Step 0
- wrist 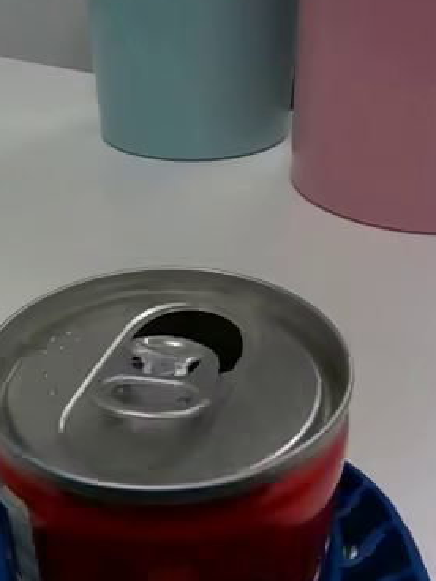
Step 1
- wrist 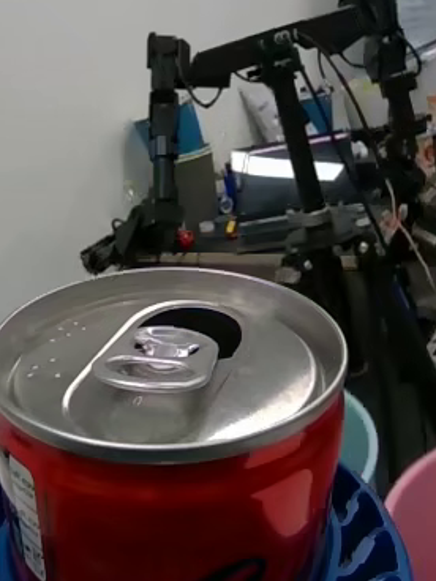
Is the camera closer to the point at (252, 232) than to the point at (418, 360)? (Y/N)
N.
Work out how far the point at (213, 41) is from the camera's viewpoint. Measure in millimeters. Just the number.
2321
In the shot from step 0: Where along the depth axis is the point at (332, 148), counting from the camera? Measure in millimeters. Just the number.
349
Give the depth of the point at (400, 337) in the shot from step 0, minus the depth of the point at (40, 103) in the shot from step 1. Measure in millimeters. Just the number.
-1394
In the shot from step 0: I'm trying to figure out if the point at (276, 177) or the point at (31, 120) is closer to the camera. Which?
point at (276, 177)
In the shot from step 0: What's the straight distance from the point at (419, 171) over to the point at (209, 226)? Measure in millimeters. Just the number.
114
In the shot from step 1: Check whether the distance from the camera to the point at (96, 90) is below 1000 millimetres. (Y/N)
N.
